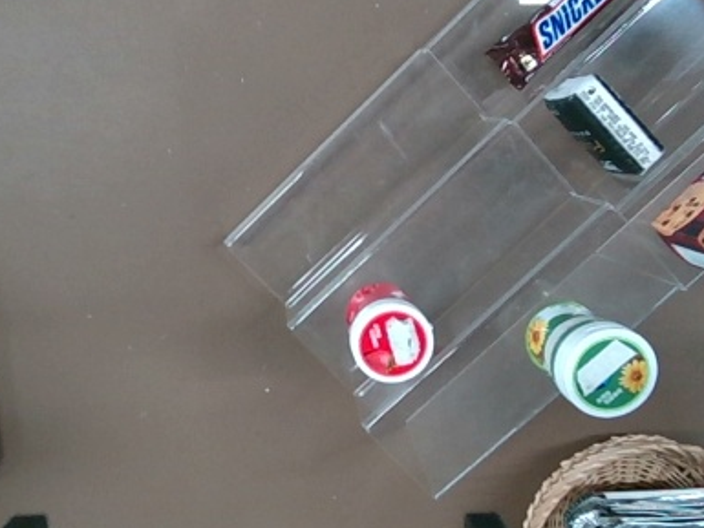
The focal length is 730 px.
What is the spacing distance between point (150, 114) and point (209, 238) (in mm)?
111

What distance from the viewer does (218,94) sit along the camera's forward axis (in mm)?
580

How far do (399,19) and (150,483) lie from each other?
0.447 meters

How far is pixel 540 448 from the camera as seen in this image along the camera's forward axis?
2.119 feet

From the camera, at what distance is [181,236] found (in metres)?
0.598

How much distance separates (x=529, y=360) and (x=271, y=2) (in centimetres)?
34.9

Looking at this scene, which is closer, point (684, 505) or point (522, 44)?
point (522, 44)

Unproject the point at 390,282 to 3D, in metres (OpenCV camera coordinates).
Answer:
(0.031, 0.015, 0.598)

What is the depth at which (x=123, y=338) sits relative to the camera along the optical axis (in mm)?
609

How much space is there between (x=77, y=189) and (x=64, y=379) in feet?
0.543

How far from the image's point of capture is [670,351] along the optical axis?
0.632 m

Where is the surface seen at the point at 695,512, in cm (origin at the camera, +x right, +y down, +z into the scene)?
(27.0, 19.7, 59.3)

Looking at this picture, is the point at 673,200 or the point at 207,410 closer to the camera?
the point at 673,200

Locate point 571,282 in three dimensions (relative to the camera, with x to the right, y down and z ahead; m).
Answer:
(0.171, 0.014, 0.581)

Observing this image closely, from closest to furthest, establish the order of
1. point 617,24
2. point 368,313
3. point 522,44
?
point 368,313 → point 522,44 → point 617,24

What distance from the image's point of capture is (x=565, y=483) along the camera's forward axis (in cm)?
61.8

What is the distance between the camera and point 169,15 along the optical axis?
56.8 cm

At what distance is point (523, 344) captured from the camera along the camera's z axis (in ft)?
1.897

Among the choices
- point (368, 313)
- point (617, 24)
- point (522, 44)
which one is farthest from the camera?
point (617, 24)

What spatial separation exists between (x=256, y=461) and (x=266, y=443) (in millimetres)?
19

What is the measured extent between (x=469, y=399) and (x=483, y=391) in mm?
13

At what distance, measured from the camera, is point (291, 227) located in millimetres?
601
